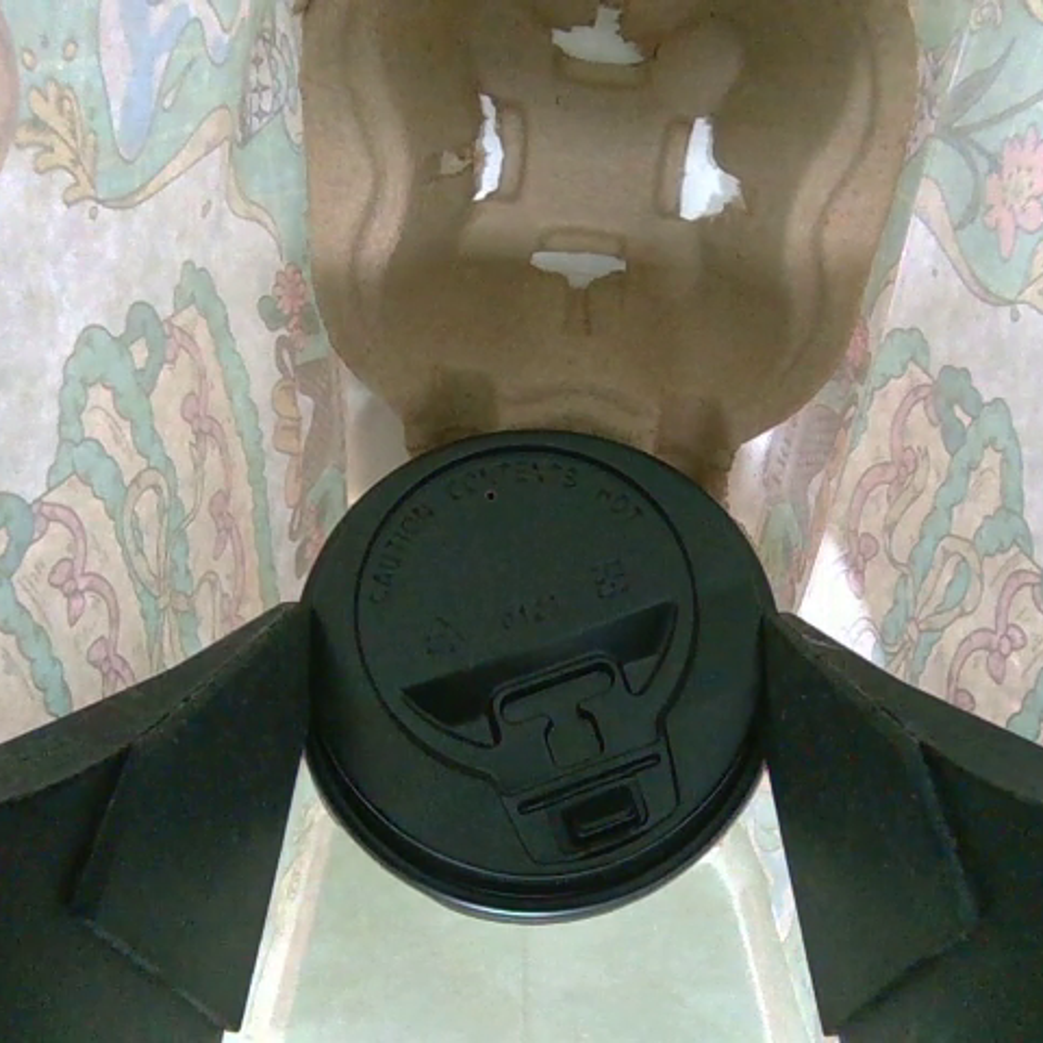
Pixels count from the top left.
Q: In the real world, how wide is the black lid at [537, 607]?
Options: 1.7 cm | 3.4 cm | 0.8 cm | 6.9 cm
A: 6.9 cm
